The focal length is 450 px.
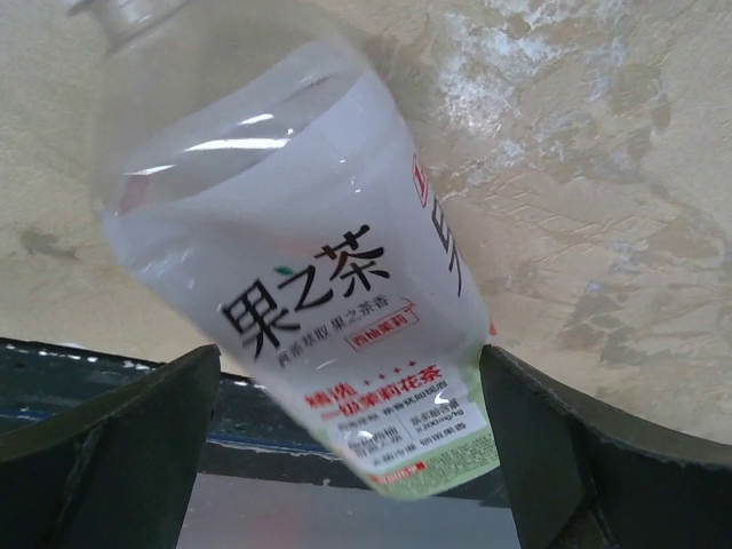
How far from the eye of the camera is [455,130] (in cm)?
16.8

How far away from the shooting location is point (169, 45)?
142 mm

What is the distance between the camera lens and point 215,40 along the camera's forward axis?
0.466 ft

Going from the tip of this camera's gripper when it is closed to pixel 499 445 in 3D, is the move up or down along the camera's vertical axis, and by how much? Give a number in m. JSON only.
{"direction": "down", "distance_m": 0.024}

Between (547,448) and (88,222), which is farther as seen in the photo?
(88,222)

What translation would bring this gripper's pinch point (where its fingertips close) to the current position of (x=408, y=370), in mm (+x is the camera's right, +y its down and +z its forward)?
(20, 6, 1)

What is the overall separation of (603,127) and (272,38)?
126 millimetres

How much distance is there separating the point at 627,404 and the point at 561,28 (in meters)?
0.265

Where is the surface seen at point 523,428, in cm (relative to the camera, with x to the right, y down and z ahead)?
(3.7, 3.7, 10.8)

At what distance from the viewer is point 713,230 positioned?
0.209 m

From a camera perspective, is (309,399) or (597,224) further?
(597,224)

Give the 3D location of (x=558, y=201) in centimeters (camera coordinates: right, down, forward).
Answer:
(8.0, -3.3, 19.3)

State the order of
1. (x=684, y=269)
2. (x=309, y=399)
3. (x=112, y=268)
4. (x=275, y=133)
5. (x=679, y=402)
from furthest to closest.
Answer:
1. (x=679, y=402)
2. (x=684, y=269)
3. (x=112, y=268)
4. (x=309, y=399)
5. (x=275, y=133)

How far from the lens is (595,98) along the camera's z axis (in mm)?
163

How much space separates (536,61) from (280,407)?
0.230 meters

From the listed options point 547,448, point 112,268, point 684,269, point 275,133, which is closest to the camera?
point 547,448

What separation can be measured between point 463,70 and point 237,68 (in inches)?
3.03

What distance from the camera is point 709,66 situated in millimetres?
158

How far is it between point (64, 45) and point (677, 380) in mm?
367

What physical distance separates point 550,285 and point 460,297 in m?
0.100

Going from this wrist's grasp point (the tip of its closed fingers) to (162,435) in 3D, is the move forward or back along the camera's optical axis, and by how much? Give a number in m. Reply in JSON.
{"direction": "back", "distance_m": 0.043}

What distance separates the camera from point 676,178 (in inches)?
7.41

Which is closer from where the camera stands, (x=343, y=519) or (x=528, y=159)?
(x=528, y=159)

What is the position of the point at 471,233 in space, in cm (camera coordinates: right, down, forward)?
(4.4, -2.0, 20.1)

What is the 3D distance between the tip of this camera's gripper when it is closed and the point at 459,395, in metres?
0.042

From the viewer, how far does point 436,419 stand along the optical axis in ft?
0.521

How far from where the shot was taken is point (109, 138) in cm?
16.1
